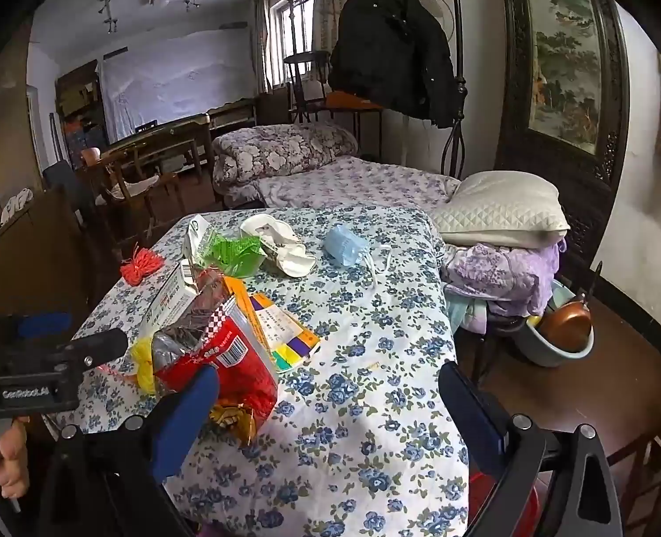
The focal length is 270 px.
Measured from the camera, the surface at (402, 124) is 58.0 in away.
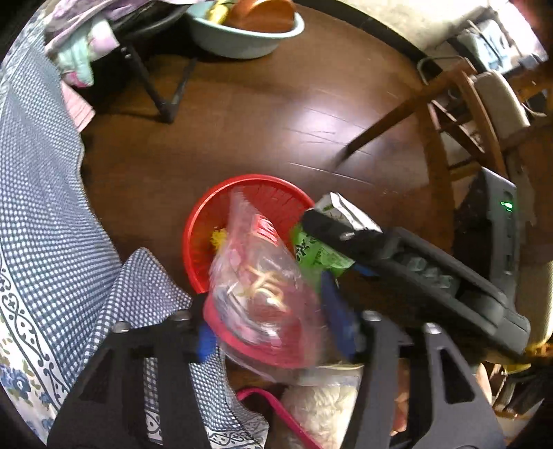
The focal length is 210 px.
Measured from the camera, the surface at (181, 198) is 16.9 in away.
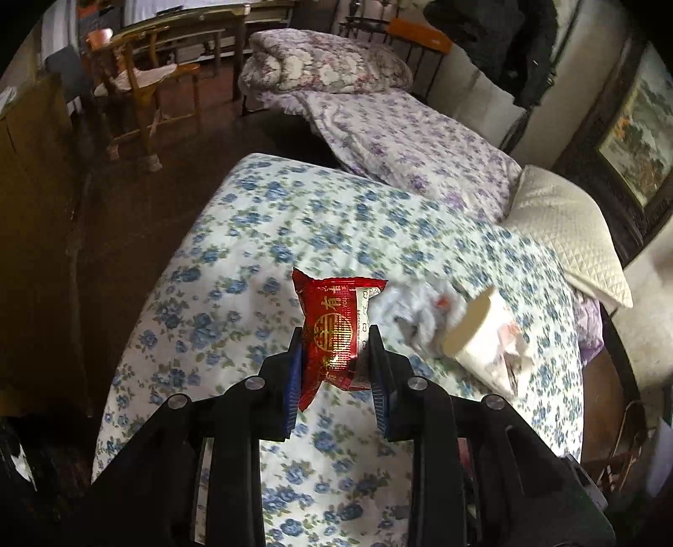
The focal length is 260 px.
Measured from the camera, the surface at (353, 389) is 4.3 in away.
